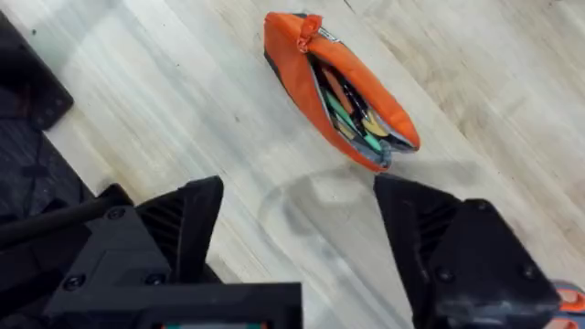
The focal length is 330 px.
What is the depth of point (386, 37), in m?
0.431
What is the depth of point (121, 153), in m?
0.485
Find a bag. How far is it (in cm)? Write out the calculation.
Location: (335, 90)
Endpoints: (305, 114), (362, 64)
Apparent size = √((362 - 305)² + (114 - 64)²) = 76 px
Actual size ≈ 8.8 cm
Depth = focal length × actual size / apparent size = 330 × 8.8 / 76 = 38.2 cm
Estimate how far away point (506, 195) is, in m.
0.422
